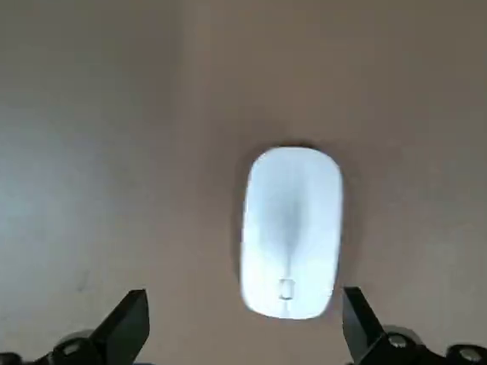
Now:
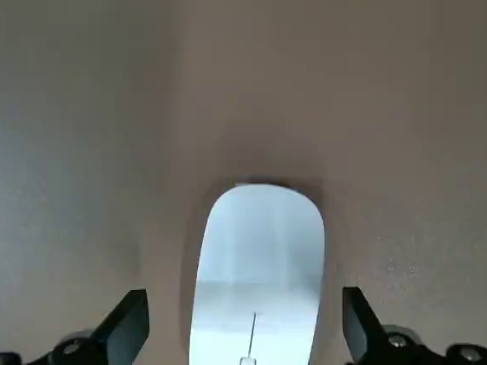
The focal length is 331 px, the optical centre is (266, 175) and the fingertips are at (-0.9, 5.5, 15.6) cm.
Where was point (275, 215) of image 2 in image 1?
[301, 176]
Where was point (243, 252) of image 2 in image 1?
[276, 214]
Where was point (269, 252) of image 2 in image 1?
[297, 213]
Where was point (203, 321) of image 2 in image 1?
[249, 273]
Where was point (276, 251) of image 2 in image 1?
[303, 211]
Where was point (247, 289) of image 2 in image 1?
[280, 247]
